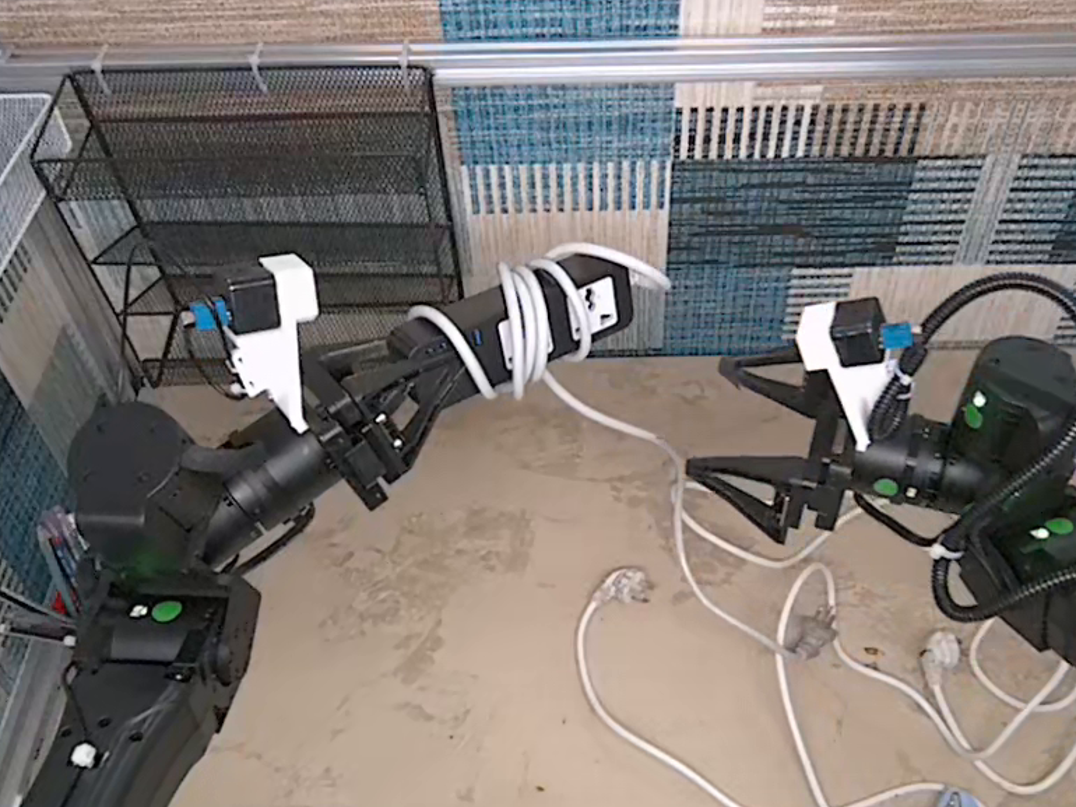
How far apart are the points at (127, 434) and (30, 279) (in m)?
0.678
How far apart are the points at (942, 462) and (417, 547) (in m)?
0.574
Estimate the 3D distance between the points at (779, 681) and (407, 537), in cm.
40.2
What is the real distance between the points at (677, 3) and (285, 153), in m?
0.409
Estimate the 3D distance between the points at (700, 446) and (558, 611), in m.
0.257
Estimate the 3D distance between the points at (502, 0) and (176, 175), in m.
0.384
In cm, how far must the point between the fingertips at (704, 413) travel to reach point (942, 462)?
15.6
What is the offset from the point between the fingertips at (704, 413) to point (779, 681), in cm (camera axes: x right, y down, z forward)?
8.6, 22.3, 20.8
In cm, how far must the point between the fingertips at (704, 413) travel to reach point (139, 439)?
35.6
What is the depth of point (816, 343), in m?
0.625
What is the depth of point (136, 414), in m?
0.531
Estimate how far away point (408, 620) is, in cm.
102.2
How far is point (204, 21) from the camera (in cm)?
93.8
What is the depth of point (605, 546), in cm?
108.5
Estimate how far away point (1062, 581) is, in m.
0.593
